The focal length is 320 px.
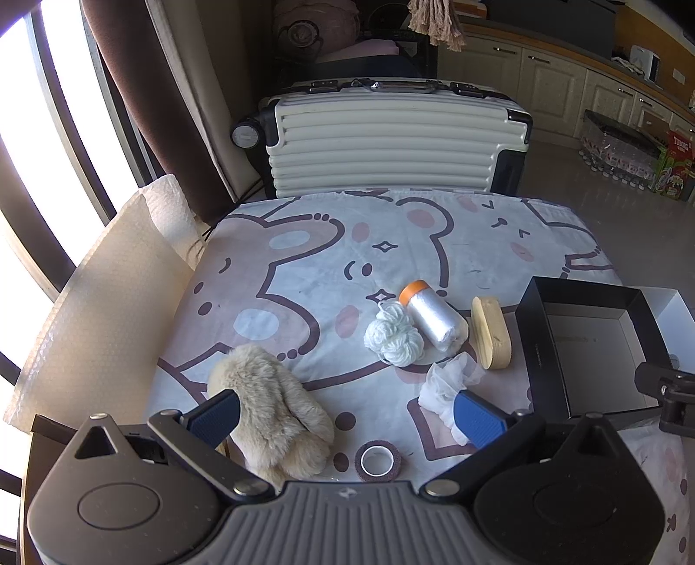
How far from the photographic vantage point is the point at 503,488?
0.179 feet

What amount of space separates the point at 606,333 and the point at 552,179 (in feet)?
3.452

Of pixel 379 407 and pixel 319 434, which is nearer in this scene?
pixel 319 434

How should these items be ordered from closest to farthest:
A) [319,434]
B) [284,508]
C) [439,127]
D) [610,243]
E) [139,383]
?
[284,508] → [319,434] → [139,383] → [439,127] → [610,243]

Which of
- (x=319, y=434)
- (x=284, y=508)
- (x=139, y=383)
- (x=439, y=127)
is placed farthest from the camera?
(x=439, y=127)

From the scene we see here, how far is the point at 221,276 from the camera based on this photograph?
48.0 centimetres

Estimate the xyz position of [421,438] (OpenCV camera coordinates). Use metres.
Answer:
(0.084, 0.138, 0.329)

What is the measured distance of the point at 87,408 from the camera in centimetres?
29.8

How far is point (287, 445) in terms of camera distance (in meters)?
0.260

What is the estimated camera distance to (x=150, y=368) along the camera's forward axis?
0.392 meters

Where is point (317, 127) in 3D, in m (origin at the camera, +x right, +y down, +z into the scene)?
(-0.044, -0.304, 0.468)

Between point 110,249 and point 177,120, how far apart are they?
0.757 ft

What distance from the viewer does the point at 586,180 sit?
1099mm

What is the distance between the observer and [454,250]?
493 mm

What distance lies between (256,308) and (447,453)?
310mm

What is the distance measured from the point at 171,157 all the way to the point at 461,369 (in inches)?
21.67

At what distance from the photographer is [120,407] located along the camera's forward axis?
13.41 inches

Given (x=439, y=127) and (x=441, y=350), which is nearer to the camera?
(x=441, y=350)

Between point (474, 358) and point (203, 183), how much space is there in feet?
1.716

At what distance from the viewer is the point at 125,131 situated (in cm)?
44.2

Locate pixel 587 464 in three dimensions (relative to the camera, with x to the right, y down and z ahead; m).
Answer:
(0.059, 0.037, 0.055)

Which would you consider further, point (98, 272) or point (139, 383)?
point (139, 383)

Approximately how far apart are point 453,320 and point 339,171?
332mm
